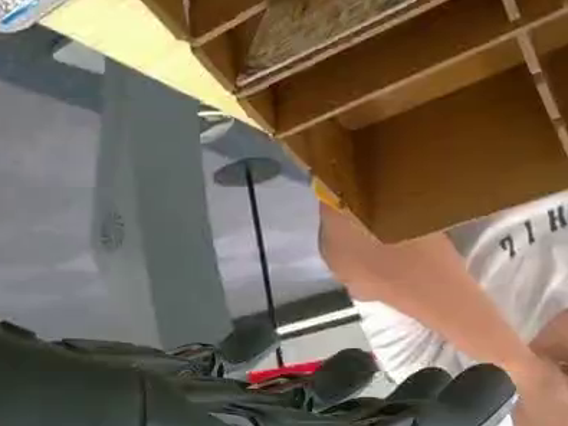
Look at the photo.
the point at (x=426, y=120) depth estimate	29 cm
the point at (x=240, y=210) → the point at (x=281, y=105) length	271 cm
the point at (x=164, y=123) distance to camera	147 cm
